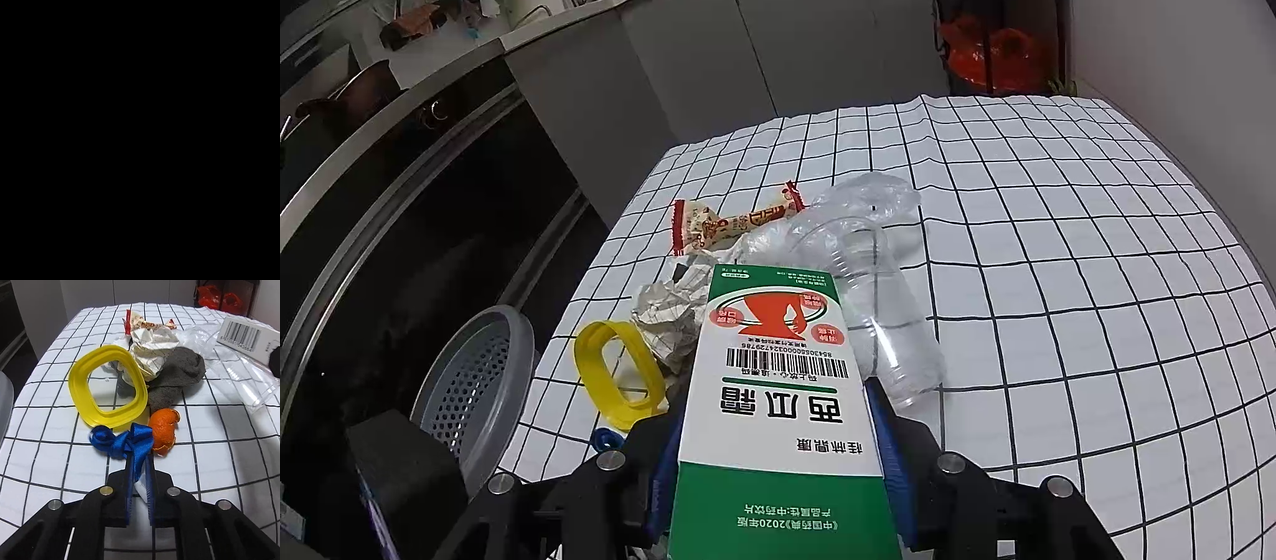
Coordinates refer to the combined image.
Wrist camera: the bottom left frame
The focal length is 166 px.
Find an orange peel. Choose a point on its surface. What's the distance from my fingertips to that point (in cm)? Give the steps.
Where the fingertips would meet: pixel (139, 459), depth ≈ 13.1 cm
Orange peel: pixel (164, 428), depth ≈ 13.5 cm
Forward = object depth − fingertip depth = 13.5 − 13.1 = 0.4 cm
Right of the fingertips ≈ 2.0 cm
Down from the fingertips ≈ -2.5 cm
Straight-line distance = √(forward² + right² + down²) = √(0.4² + 2.0² + (-2.5)²) = 3.2 cm
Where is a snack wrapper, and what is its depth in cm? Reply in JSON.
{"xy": [147, 324], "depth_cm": 21.7}
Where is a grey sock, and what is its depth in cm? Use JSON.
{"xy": [177, 377], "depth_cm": 16.5}
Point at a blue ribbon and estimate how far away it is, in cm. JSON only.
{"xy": [123, 441], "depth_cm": 13.0}
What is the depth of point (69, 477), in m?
0.131
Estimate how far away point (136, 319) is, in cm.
21.8
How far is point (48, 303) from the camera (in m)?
0.667
